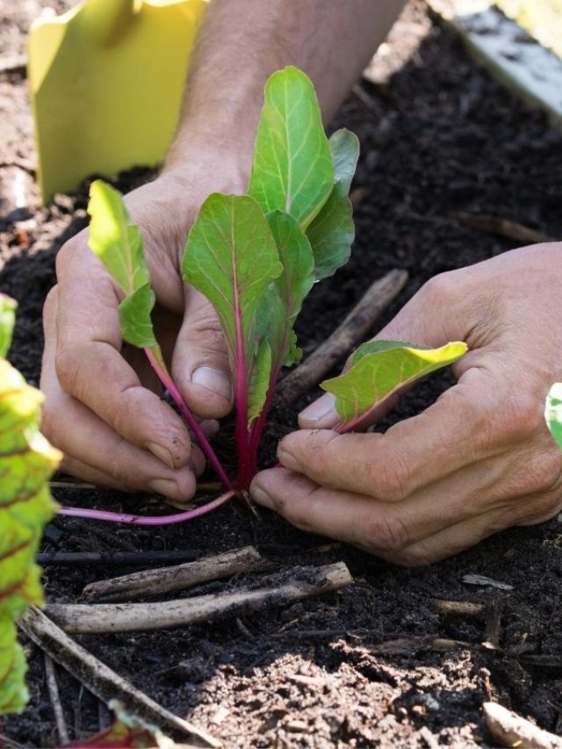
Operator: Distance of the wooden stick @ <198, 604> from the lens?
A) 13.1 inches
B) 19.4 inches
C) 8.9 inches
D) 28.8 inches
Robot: B
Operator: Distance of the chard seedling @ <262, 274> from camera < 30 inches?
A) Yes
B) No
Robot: A
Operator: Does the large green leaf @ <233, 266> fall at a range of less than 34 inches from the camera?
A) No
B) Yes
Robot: B
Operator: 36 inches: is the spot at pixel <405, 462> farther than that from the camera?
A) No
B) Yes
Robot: A
